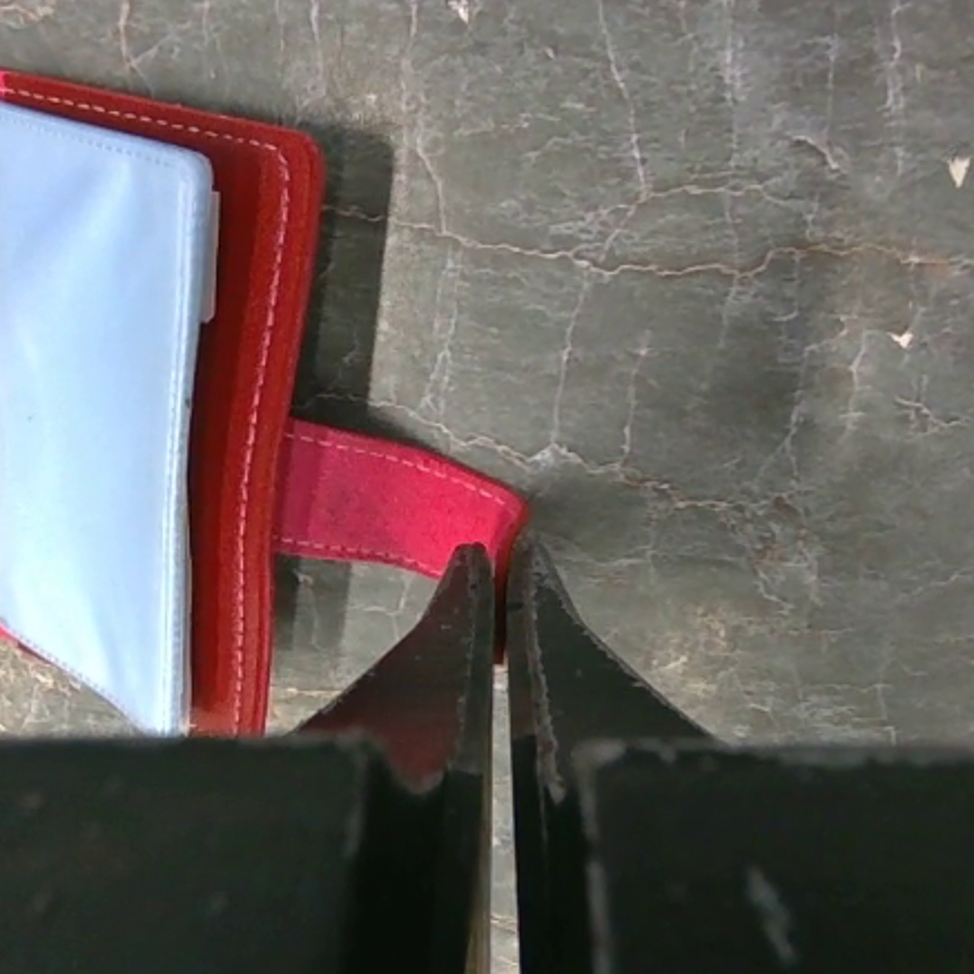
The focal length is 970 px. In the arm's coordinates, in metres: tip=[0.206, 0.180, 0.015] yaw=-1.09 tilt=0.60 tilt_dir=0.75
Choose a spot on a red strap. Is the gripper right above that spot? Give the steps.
Red strap: pixel (377, 502)
Going straight down, the gripper lands at: (515, 539)
Error right in the image ≈ -0.023 m
Error up in the image ≈ 0.005 m
Image right, in the arm's axes = (cos(yaw), sin(yaw)) = (cos(-1.09), sin(-1.09)) = (0.462, -0.887)
Image up, in the arm's axes = (-sin(yaw), cos(yaw)) = (0.887, 0.462)
Move = error right × image right + error up × image up = -0.023 × (0.462, -0.887) + 0.005 × (0.887, 0.462) = (-0.006, 0.023) m
Target = tip + move = (0.206, 0.180) + (-0.006, 0.023) = (0.200, 0.203) m
Distance to move = √((-0.006)² + 0.023²) = 0.024 m
Lined up (within 0.02 m)? 0.024 ≥ 0.02, so no
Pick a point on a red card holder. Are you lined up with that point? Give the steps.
Red card holder: pixel (306, 491)
Going straight down, the gripper lands at: (515, 539)
Error right in the image ≈ -0.035 m
Error up in the image ≈ 0.006 m
Image right, in the arm's axes = (cos(yaw), sin(yaw)) = (cos(-1.09), sin(-1.09)) = (0.462, -0.887)
Image up, in the arm's axes = (-sin(yaw), cos(yaw)) = (0.887, 0.462)
Move = error right × image right + error up × image up = -0.035 × (0.462, -0.887) + 0.006 × (0.887, 0.462) = (-0.011, 0.034) m
Target = tip + move = (0.206, 0.180) + (-0.011, 0.034) = (0.195, 0.214) m
Distance to move = √((-0.011)² + 0.034²) = 0.036 m
Lined up (within 0.02 m)? 0.036 ≥ 0.02, so no
